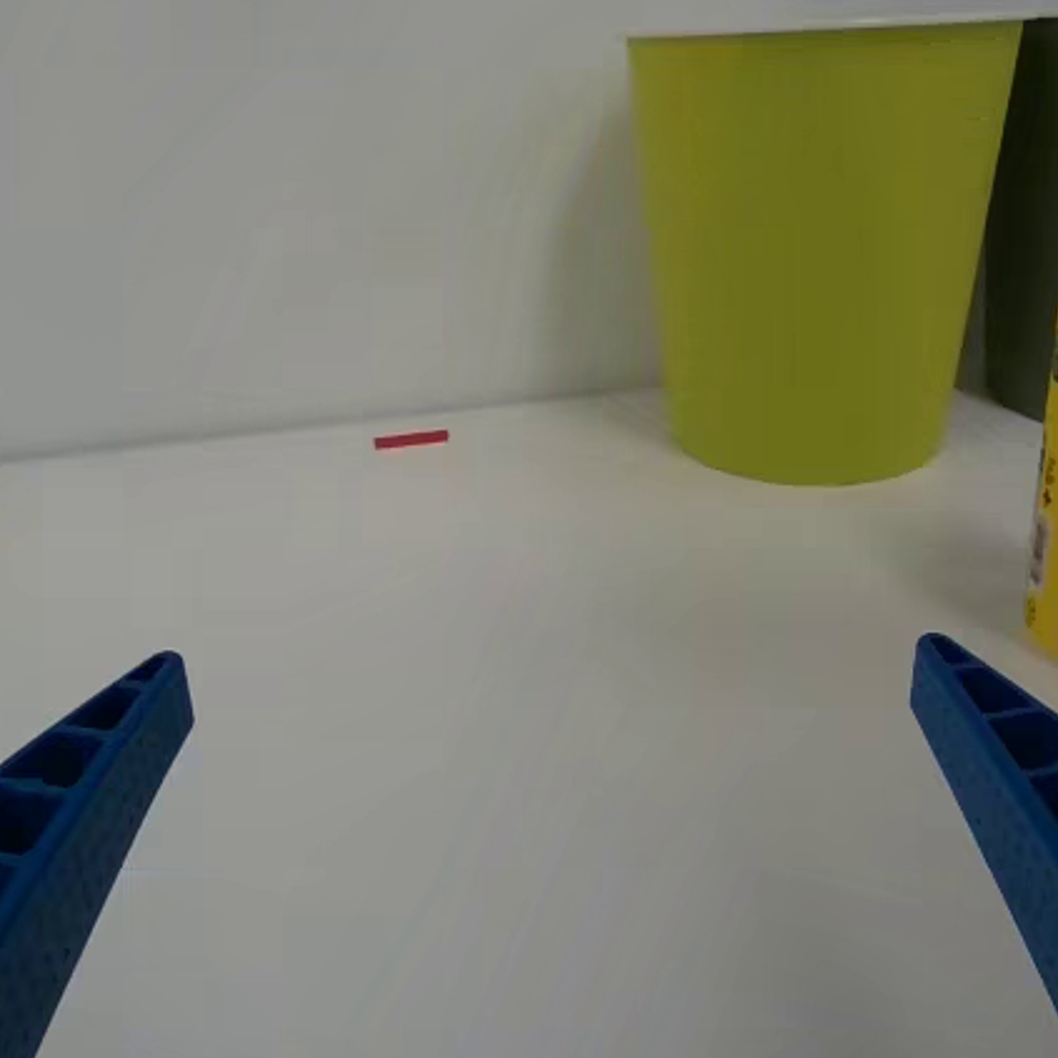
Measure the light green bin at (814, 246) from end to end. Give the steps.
Actual span ≈ 22.5 cm
Endpoints: (824, 32), (846, 482)
Apparent span = sqrt((846 - 824)^2 + (482 - 32)^2) = 451 px
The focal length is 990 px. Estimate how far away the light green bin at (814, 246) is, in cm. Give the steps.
Depth = focal length * actual span / apparent span = 990 * 22.5 / 451 = 49.4 cm
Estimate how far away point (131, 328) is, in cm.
59.1
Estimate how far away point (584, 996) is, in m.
0.236
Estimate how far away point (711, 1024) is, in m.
0.227
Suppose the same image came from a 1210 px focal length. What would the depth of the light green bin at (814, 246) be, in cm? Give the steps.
Depth = focal length * actual span / apparent span = 1210 * 22.5 / 451 = 60.4 cm
